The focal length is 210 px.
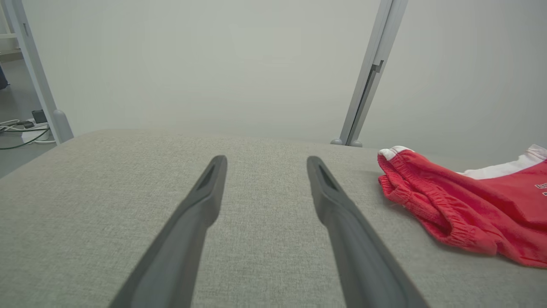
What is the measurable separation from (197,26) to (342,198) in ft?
2.13

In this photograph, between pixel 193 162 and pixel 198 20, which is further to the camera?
pixel 198 20

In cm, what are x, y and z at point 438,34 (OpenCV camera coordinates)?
(45.7, -31.1, 55.4)

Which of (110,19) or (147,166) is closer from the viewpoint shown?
(147,166)

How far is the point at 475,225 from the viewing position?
0.20 metres

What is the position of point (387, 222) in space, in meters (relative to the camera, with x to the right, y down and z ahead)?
(0.131, 0.085, 0.235)

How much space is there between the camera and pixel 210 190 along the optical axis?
0.08 m

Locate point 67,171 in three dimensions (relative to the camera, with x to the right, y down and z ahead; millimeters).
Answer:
(-277, 32, 270)

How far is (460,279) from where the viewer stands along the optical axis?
0.602ft

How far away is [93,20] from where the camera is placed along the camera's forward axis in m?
0.57

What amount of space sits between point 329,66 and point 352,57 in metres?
0.07

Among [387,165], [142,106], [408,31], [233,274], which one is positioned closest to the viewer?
[233,274]

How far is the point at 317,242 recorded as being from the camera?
205 millimetres

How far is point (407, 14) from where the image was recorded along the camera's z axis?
21.07 inches

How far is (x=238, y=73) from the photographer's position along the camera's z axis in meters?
0.63

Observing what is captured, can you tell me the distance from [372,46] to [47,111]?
111.8cm

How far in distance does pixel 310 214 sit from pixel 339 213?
173mm

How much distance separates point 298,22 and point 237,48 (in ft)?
0.60

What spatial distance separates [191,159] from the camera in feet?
1.03

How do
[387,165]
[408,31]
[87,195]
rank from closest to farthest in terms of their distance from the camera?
[87,195]
[387,165]
[408,31]

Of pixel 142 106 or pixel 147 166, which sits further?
pixel 142 106

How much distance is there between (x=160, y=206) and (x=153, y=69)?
1.844 ft

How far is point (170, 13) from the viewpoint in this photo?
21.85 inches
